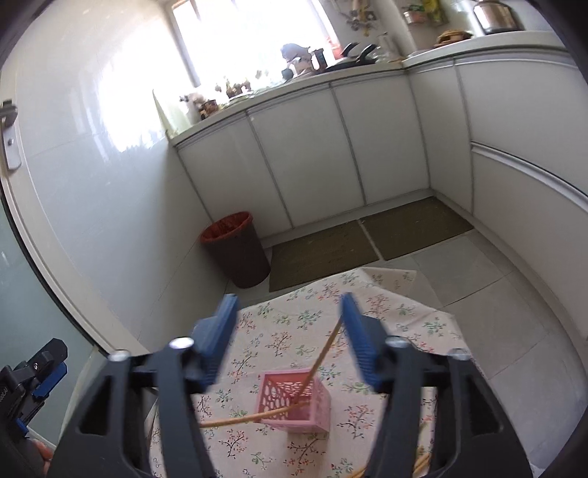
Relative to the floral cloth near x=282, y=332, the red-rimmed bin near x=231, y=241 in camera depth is farther.
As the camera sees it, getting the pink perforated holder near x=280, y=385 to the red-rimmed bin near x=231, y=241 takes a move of 23.0 cm to the left, 20.9 cm up and 64.7 cm forward.
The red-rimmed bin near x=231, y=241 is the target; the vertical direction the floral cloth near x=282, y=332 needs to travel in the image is up.
